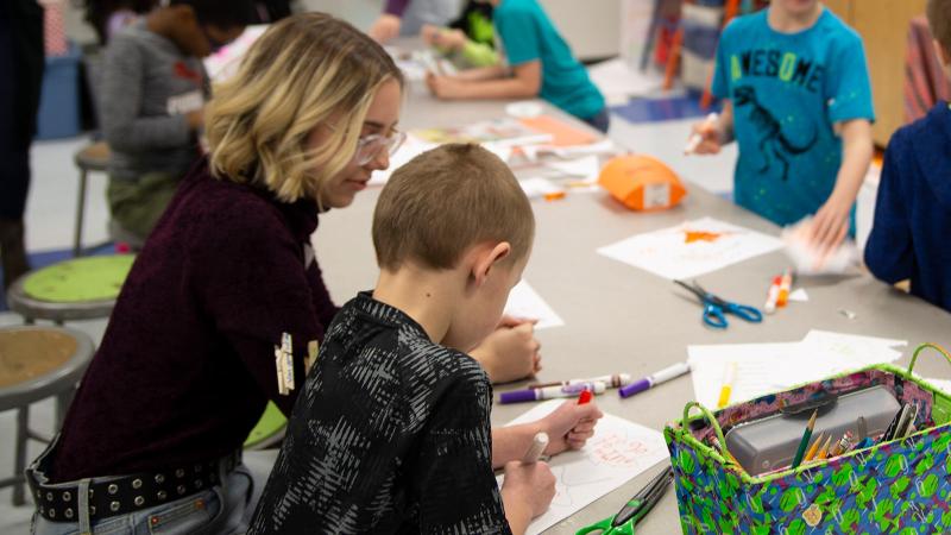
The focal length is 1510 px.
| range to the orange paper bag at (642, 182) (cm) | 282 |
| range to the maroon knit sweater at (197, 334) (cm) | 200 |
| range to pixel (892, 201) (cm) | 237 |
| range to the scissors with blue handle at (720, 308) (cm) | 233 |
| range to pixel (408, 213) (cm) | 173 |
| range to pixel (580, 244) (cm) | 268 |
